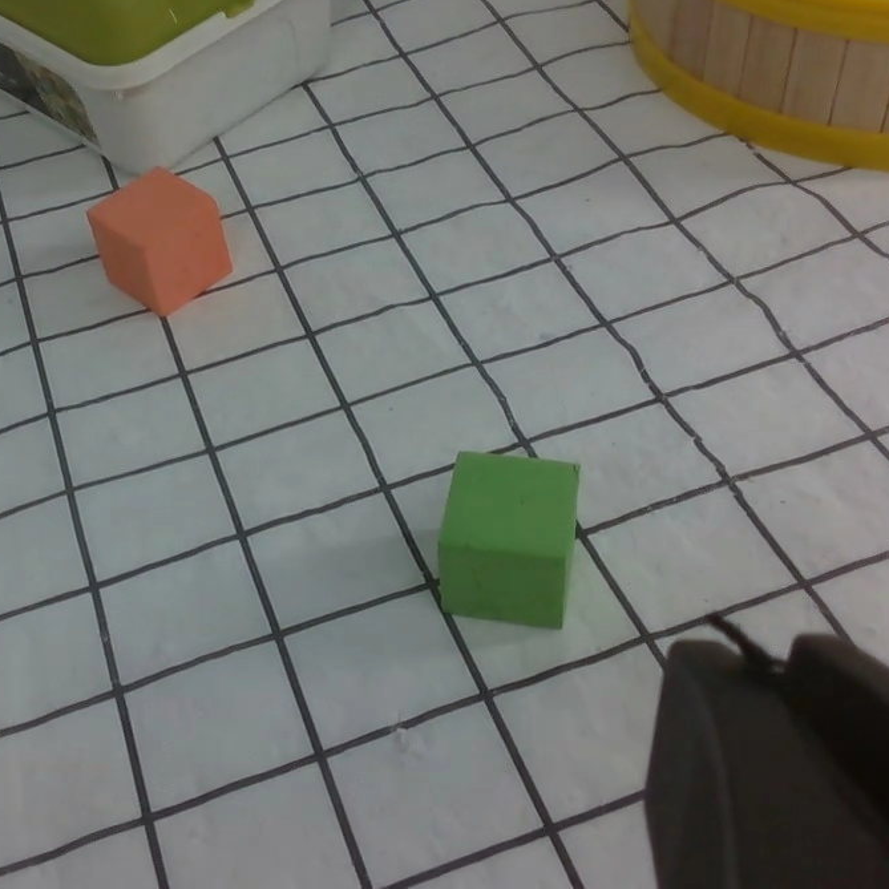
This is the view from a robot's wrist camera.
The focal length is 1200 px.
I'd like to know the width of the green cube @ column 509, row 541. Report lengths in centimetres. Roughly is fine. Approximately 4 centimetres.
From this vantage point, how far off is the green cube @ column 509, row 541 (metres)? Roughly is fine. Approximately 0.32 metres.
